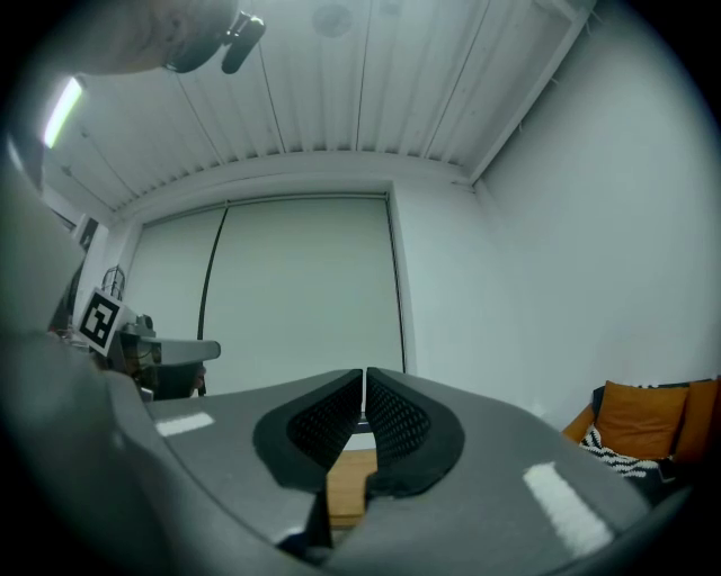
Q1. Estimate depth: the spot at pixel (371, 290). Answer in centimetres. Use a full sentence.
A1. Measured from the camera, the spot at pixel (371, 290) is 129.8 cm away.

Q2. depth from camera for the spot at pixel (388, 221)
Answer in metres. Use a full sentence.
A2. The spot at pixel (388, 221) appears at a camera distance of 1.482 m.

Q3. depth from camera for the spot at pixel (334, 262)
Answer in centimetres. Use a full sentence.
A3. The depth of the spot at pixel (334, 262) is 133.5 cm.

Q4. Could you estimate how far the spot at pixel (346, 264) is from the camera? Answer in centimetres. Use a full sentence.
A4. Relative to the camera, the spot at pixel (346, 264) sits at a depth of 133.9 cm.

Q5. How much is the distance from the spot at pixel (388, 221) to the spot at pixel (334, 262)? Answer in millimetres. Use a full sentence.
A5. The real-world distance between the spot at pixel (388, 221) and the spot at pixel (334, 262) is approximately 628 mm.

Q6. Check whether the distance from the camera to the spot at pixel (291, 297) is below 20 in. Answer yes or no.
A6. No

